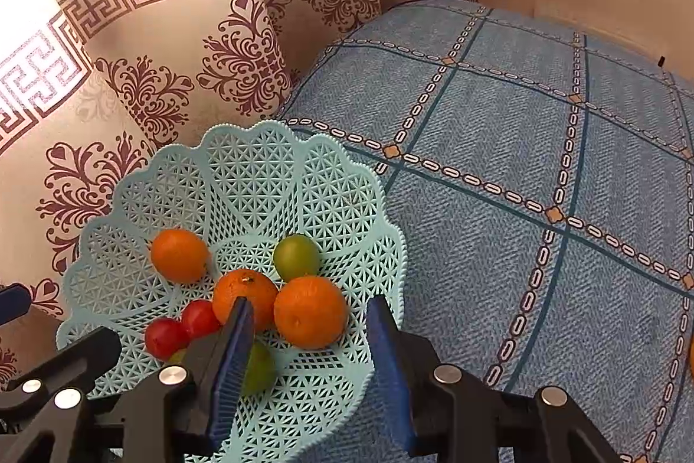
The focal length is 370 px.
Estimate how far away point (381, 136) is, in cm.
27.3
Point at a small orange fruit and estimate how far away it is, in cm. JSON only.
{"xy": [311, 304], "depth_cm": 17.7}
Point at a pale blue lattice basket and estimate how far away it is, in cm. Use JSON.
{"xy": [246, 189], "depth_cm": 25.4}
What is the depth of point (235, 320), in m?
0.100
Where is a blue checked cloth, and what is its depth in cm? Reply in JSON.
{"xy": [583, 208], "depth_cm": 19.6}
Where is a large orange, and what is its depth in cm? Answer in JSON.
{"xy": [239, 283], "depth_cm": 19.5}
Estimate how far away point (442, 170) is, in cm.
24.3
